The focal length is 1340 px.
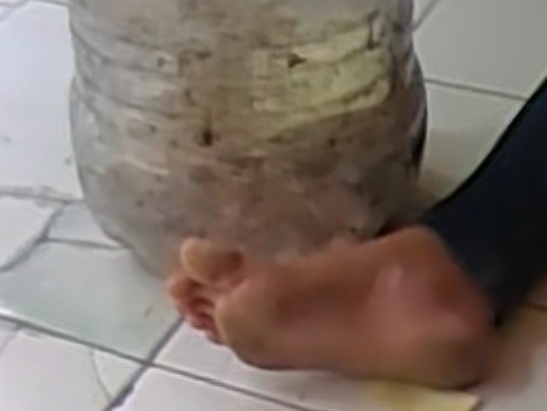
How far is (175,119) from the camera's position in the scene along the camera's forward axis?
0.827 m

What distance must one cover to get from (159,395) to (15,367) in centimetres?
10.4

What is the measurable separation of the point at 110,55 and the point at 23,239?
0.226 metres

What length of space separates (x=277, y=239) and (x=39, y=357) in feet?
0.580

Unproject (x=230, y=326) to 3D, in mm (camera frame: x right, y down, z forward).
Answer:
(-26, 73, 815)

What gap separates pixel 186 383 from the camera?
855mm

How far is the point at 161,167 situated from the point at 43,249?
0.172m

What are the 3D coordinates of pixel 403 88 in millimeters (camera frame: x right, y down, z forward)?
(87, -78, 896)

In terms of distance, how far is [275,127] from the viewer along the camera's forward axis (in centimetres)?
83.6

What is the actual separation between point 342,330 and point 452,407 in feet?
0.268

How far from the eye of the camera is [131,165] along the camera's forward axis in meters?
0.880

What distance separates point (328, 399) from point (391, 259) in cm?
9.5

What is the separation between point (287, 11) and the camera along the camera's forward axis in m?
0.776

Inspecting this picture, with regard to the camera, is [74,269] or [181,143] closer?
[181,143]

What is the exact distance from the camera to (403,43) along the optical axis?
0.869m

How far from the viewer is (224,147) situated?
854mm

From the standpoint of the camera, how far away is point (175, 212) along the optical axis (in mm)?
874

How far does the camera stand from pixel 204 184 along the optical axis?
0.854 metres

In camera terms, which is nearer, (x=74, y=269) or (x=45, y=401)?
(x=45, y=401)

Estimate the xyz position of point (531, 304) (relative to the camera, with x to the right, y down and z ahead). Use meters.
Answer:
(0.174, 0.067, 0.904)
